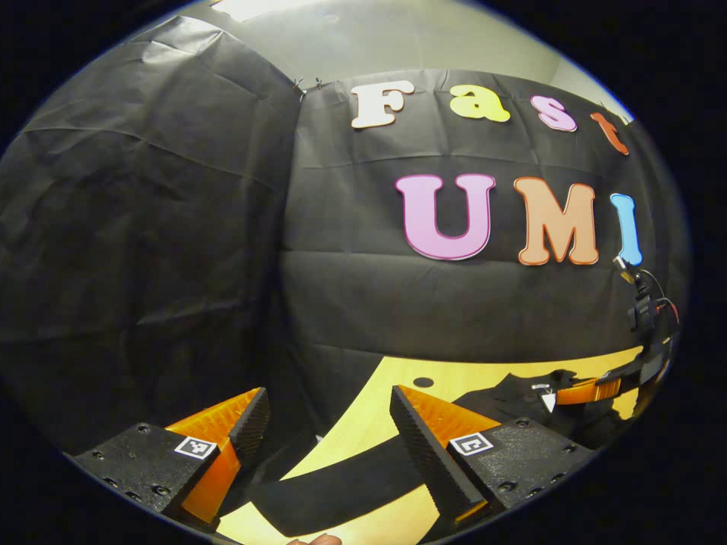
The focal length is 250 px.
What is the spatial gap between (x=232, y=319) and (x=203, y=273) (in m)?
0.15

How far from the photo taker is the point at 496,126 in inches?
23.48

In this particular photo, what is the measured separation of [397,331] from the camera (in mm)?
731

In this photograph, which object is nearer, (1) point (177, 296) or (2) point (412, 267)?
(1) point (177, 296)

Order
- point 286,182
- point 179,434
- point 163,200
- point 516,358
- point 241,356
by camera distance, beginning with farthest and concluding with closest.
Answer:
point 286,182 > point 516,358 > point 241,356 > point 163,200 > point 179,434

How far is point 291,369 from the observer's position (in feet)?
2.71

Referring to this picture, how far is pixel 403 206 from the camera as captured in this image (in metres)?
0.74

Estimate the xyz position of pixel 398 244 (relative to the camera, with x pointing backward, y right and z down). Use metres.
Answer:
(-0.740, 0.111, -0.097)

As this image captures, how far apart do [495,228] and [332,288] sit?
0.57m

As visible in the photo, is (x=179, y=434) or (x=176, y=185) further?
(x=176, y=185)

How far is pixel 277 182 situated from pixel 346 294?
1.631 feet

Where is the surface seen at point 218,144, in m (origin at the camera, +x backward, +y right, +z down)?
(-0.440, -0.348, -0.372)

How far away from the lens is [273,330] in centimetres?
78.3

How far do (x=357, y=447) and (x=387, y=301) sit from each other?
0.50 meters

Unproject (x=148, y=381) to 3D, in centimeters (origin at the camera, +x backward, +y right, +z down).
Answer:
(-25.5, -37.6, 22.9)

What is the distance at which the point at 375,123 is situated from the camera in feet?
2.48

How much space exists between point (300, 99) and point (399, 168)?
68.4 centimetres

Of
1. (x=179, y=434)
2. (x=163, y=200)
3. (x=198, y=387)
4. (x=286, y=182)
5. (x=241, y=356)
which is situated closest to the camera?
(x=179, y=434)

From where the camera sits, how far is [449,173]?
678mm

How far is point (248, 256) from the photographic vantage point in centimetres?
58.2

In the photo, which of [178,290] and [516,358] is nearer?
[178,290]

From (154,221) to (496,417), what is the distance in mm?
779

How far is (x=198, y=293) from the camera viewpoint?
41.0 cm
